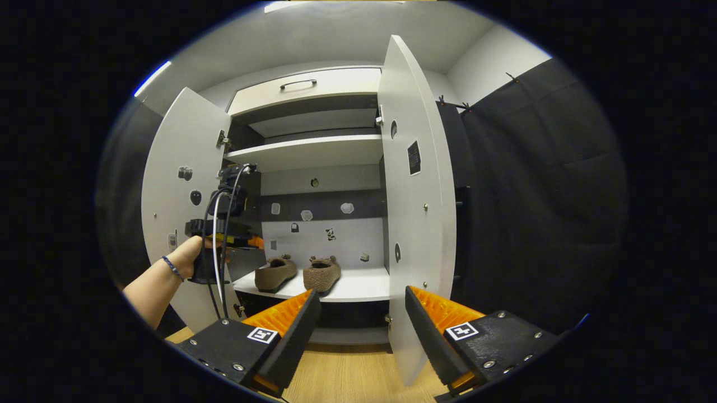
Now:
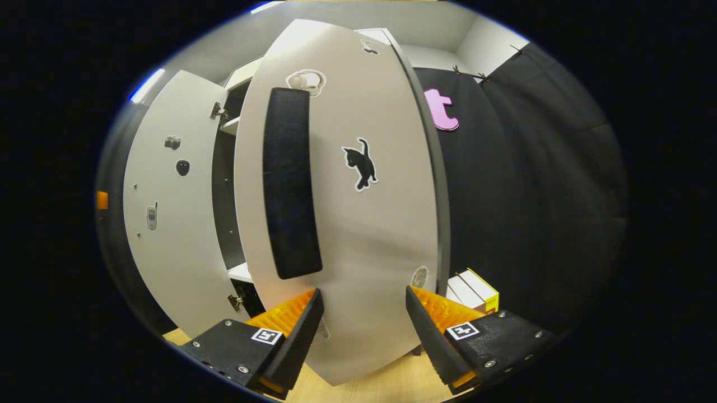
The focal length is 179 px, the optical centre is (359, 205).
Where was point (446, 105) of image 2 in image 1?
hidden
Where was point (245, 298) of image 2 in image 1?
[246, 305]
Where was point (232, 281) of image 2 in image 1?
[236, 292]
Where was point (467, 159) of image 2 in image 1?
hidden
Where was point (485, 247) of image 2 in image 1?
hidden
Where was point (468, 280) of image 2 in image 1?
hidden
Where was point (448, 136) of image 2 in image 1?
hidden
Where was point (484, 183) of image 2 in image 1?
hidden
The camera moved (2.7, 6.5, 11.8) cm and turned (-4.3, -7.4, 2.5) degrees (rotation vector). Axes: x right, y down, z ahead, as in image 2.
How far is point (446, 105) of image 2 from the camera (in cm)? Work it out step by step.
In image 1: hidden, so can't triangulate
Depth by eye: about 65.6 cm
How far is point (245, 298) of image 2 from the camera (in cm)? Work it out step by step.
In image 1: (246, 305)
Lens distortion: too large to triangulate
Depth by eye: about 38.2 cm
